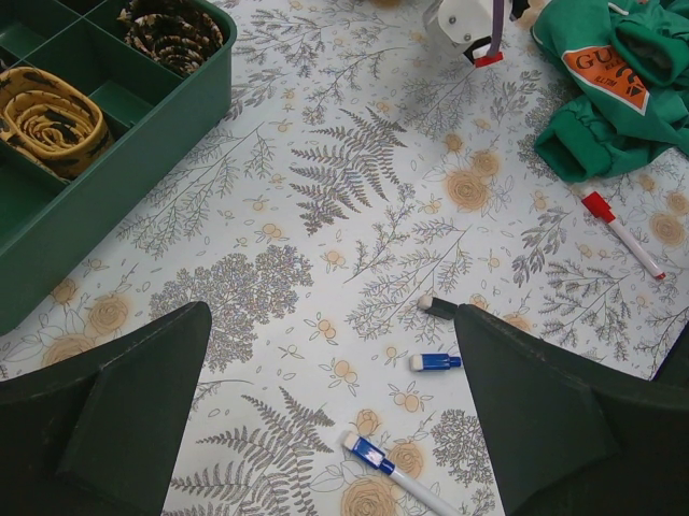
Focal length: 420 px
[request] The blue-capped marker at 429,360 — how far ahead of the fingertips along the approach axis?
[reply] 0.071m from the fingertips.
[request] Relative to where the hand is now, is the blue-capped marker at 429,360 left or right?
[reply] Right, judging by the image.
